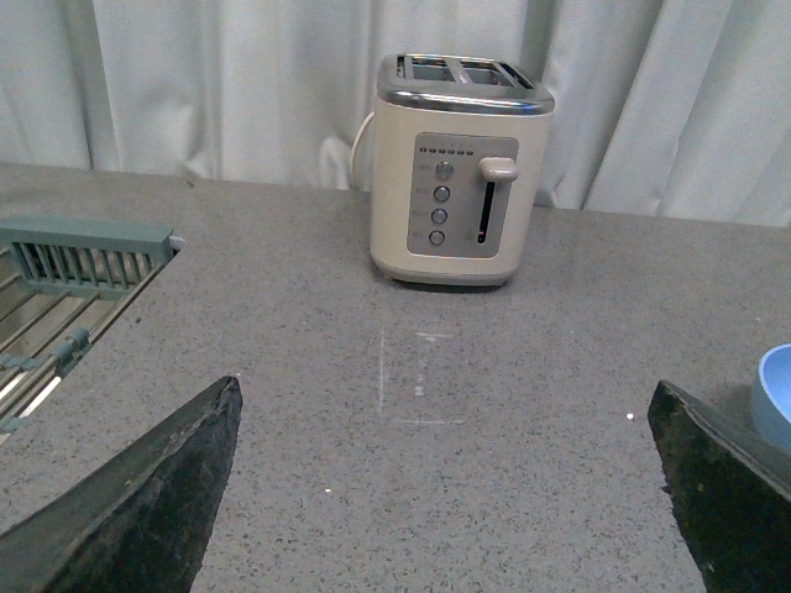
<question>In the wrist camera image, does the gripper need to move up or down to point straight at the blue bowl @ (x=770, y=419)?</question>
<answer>down</answer>
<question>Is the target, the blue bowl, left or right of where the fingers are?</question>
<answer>right</answer>
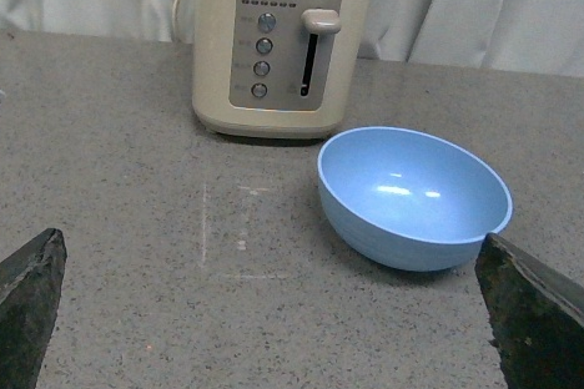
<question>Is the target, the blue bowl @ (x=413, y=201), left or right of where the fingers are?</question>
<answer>right</answer>
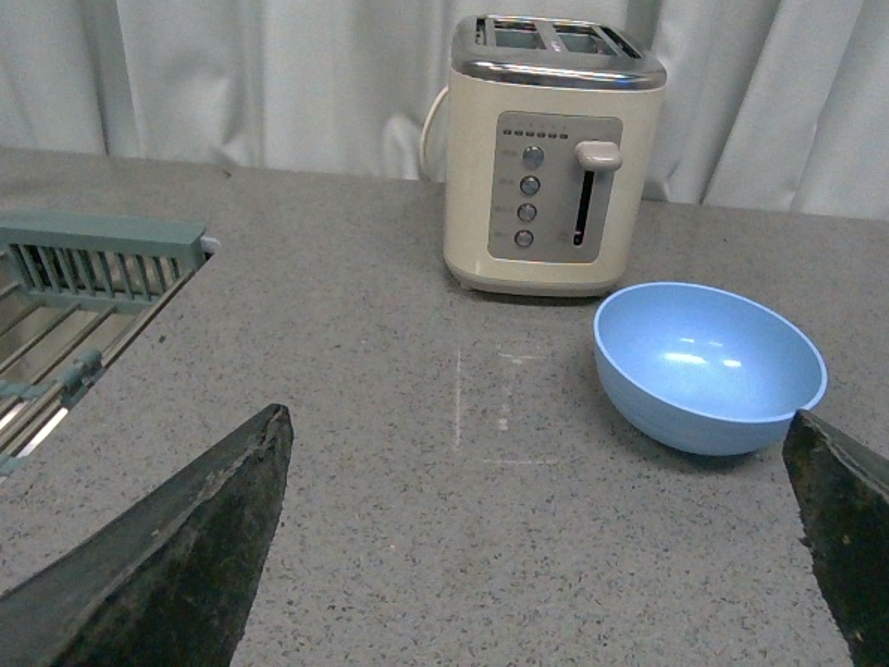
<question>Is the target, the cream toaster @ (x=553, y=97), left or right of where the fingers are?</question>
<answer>right</answer>
